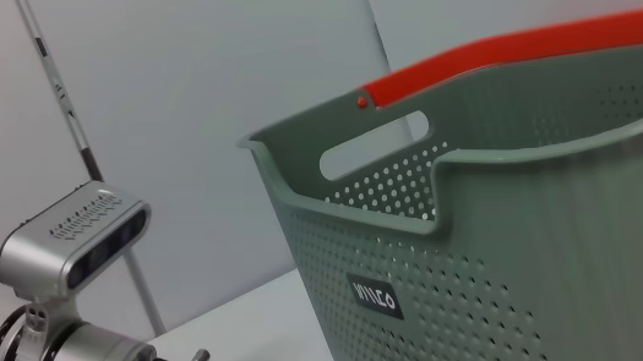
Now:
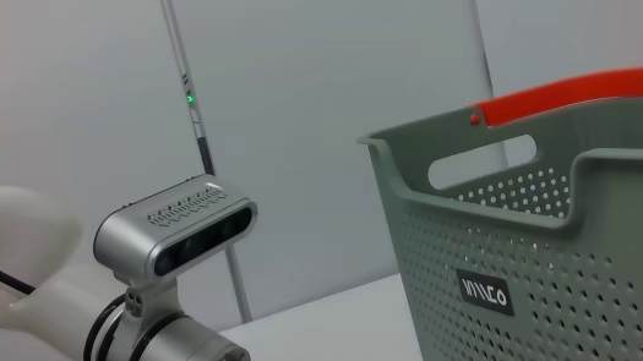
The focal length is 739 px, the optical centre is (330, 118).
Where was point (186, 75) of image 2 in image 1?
[61, 87]
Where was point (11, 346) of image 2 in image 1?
out of view
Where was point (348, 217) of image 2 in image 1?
[254, 210]
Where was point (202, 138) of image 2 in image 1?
[86, 149]
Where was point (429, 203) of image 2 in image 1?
[311, 209]
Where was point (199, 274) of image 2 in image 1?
[101, 293]
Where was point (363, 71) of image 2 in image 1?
[251, 58]
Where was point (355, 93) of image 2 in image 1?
[246, 82]
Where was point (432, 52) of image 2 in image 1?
[322, 29]
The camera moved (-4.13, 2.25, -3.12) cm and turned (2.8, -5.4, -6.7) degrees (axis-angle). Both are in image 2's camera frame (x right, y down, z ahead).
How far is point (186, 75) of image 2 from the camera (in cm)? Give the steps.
Match in image 1: (61, 87)
Lens distortion: small
With the camera's turn undone = (61, 87) rotated by (-2.8, 5.4, 6.7) degrees = (141, 97)
Shift in x = 141 - 186 = -45 px
Pixels from centre = 141 - 330 = -189 px
Depth = (focal length × move right - pixels from centre × move ahead) / shift = (739 × (-4.13) - (-189) × (-3.12)) / (-45) = (-3052.07 - 589.68) / (-45) = -3641.75 / (-45) = 80.9 cm
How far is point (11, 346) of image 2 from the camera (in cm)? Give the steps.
Match in image 1: out of view, so can't triangulate
Depth by eye ≈ 76.6 cm
